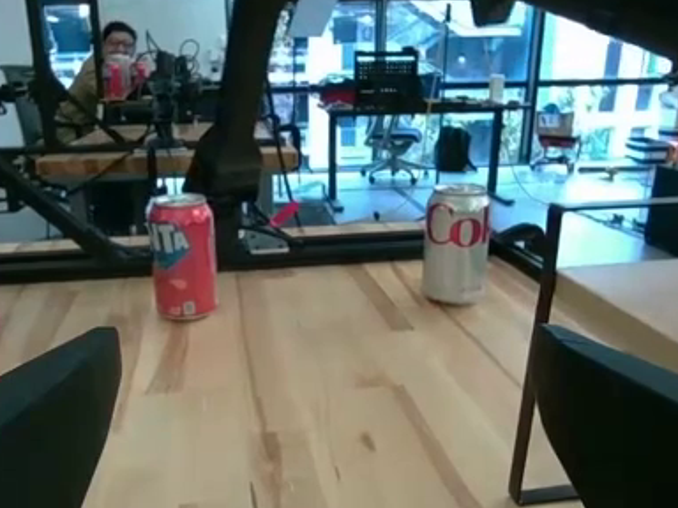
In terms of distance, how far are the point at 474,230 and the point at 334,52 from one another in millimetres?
3345

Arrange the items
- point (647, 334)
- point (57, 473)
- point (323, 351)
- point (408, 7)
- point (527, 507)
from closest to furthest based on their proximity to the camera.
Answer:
point (57, 473)
point (647, 334)
point (527, 507)
point (323, 351)
point (408, 7)

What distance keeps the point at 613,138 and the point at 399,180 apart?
1500mm

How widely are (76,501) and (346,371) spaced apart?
41.6 centimetres

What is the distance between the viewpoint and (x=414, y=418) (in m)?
0.431

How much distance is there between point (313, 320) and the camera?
0.593 m

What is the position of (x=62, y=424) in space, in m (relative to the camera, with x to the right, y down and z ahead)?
(-0.040, 0.025, 0.080)

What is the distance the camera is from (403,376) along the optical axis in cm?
48.7

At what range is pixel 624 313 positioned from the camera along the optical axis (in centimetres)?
25.2

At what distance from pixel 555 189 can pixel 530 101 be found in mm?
620

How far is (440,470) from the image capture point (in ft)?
1.231

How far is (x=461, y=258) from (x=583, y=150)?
3.849m

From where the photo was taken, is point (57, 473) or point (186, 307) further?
point (186, 307)

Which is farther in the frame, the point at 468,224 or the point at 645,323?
the point at 468,224

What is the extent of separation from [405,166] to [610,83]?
1.470 meters

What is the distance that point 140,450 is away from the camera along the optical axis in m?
0.383

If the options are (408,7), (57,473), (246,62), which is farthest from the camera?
(408,7)

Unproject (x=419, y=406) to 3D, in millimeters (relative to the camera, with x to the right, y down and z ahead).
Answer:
(60, 117, 447)

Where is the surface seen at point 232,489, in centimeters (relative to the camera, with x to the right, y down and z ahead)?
(-6.7, 14.7, 35.1)

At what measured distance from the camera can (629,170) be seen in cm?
391.1

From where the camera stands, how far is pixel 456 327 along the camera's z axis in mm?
584

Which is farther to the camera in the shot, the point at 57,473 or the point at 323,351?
the point at 323,351

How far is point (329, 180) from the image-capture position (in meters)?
3.588
